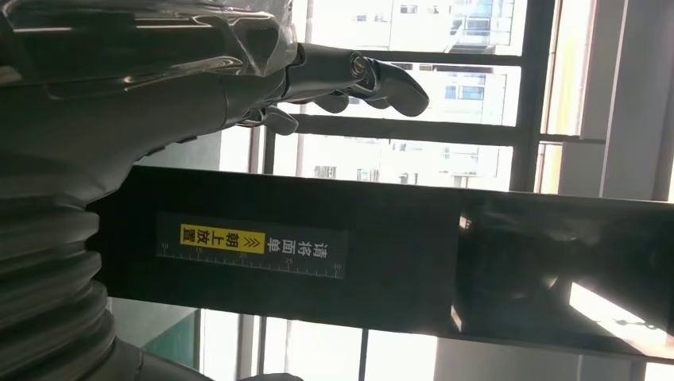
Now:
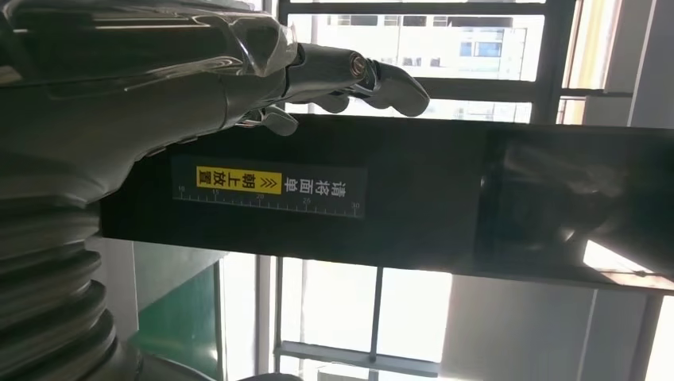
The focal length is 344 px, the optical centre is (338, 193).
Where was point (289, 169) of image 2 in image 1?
[273, 229]
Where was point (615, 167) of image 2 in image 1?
[583, 233]
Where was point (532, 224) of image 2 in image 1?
[508, 287]
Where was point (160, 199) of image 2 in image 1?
[142, 255]
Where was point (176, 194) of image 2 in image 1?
[159, 251]
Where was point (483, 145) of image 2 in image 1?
[459, 211]
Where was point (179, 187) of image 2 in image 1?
[162, 244]
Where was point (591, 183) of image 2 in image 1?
[562, 248]
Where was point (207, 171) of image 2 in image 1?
[191, 228]
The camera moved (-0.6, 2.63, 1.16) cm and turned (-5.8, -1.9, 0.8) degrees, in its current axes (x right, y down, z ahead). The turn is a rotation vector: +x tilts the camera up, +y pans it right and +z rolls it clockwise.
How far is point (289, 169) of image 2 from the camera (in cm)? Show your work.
Same point in image 1: (273, 229)
Lens distortion: small
With the camera's turn undone = (273, 229) rotated by (5.8, 1.9, -0.8) degrees = (285, 195)
Shift in y = 195 - 169 = 26 px
Pixels from centre = 195 - 193 = 2 px
Depth = (focal length * move down - pixels from centre * move ahead) / shift = (344 * 2.63 - 2 * 1.16) / 26 = (904.72 - 2.32) / 26 = 902.4 / 26 = 34.7 cm
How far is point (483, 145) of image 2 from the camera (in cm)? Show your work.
Same point in image 1: (459, 211)
Lens distortion: small
With the camera's turn undone = (459, 211) rotated by (5.8, 1.9, -0.8) degrees = (472, 174)
Shift in y = 174 - 145 = 29 px
Pixels from centre = 174 - 193 = -19 px
Depth = (focal length * move down - pixels from centre * move ahead) / shift = (344 * 2.63 - (-19) * 1.16) / 29 = (904.72 - (-22.04)) / 29 = 926.76 / 29 = 32.0 cm
